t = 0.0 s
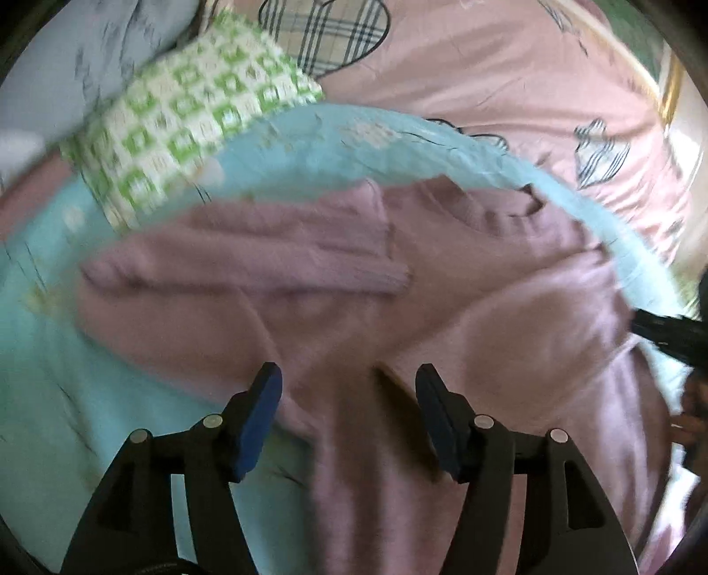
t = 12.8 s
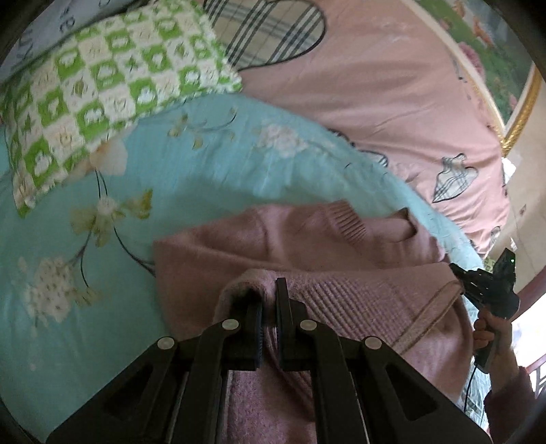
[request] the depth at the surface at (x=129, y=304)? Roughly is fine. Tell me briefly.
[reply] Around 12 centimetres.
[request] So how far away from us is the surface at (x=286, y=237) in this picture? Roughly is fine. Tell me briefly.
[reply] I'd say 19 centimetres.
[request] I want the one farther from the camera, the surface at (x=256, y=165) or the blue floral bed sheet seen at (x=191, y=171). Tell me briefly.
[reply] That would be the surface at (x=256, y=165).
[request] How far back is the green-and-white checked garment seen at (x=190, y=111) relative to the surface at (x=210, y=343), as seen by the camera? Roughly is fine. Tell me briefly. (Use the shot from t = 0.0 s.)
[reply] Something like 11 centimetres.
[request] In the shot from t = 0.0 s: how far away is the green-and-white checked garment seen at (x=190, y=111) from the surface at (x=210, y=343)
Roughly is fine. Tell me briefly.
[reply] Close to 31 centimetres.
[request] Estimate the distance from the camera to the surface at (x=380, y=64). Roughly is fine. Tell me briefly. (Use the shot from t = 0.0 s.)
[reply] Roughly 35 centimetres from the viewpoint.
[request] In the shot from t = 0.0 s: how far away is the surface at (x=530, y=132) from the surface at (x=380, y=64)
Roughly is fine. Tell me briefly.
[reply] That's roughly 31 centimetres.
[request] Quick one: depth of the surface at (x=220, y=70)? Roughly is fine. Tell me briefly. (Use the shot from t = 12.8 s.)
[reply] 26 centimetres or so.
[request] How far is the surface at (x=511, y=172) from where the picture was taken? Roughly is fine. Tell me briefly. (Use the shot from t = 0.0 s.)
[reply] 36 centimetres, roughly.
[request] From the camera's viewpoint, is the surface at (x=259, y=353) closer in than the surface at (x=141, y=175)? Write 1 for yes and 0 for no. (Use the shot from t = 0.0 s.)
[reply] 1
